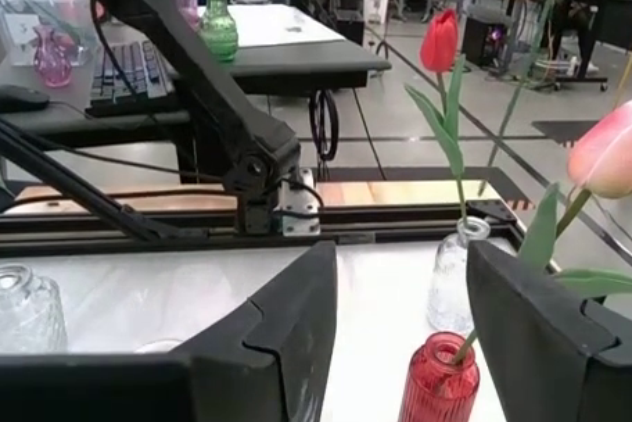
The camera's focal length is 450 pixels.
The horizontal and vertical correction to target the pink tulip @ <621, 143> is 9.4 cm right and 0.9 cm up.
